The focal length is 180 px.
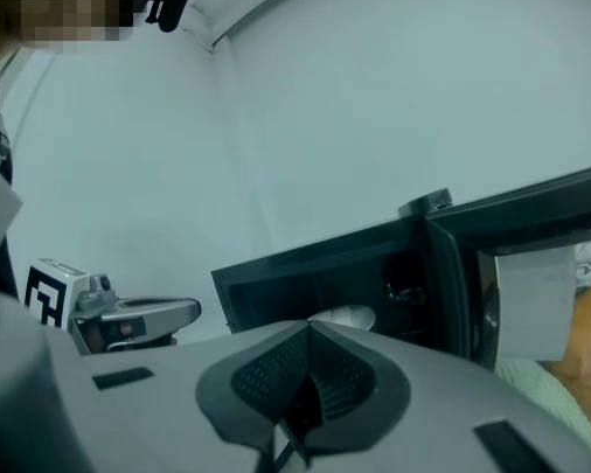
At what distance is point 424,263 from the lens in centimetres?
15.8

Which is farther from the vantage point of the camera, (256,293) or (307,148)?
(307,148)

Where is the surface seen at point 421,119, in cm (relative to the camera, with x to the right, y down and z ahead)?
(46.9, -45.5, 50.3)

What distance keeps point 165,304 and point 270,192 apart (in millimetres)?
742

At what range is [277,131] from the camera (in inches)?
31.77

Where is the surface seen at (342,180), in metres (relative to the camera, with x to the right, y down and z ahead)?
(0.190, -0.230, 0.681)

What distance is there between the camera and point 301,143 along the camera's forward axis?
29.57 inches

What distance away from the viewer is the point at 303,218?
780 millimetres

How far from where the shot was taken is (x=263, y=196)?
0.868 meters

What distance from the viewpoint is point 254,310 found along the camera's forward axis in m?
0.340

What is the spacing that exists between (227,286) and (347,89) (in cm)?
87.7

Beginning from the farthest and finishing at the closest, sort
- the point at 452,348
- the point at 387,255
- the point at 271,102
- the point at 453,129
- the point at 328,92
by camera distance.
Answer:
the point at 271,102 → the point at 328,92 → the point at 453,129 → the point at 387,255 → the point at 452,348

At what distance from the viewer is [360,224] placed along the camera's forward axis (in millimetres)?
666

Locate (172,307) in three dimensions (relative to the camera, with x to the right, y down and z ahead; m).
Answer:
(-0.132, 0.074, 0.163)

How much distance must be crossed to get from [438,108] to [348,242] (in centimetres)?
74.4

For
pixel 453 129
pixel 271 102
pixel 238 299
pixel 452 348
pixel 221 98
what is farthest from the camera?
pixel 221 98

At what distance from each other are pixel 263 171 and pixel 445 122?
0.832 metres

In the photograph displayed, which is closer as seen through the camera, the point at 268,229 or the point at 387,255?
the point at 387,255

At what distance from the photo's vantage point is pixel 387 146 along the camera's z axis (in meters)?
0.582

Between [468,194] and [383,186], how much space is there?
32.7 cm

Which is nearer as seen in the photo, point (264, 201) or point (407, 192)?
point (407, 192)

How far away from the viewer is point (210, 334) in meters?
0.601

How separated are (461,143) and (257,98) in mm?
1024
